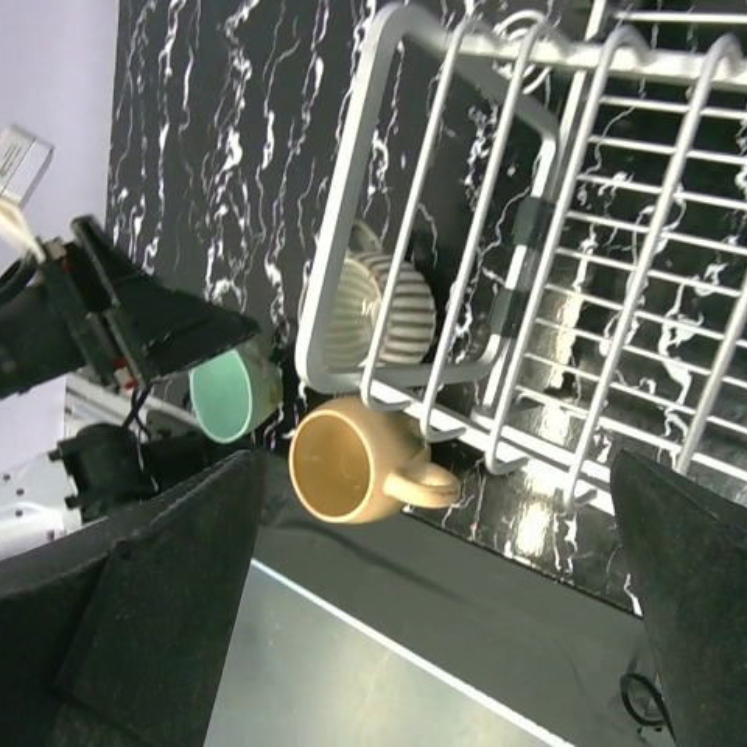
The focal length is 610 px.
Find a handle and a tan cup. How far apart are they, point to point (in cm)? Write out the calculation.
Handle: pixel (422, 483), depth ~ 43.8 cm
Tan cup: pixel (341, 442), depth ~ 49.5 cm
Offset in the image plane ~ 7.1 cm
Depth offset = 49.5 - 43.8 = 5.7 cm
Total distance = sqrt(offset in the image plane**2 + depth offset**2) = sqrt(7.1**2 + 5.7**2) = 9.1 cm
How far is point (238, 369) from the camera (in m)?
0.597
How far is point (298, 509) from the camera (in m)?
0.601
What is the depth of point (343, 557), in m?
0.573
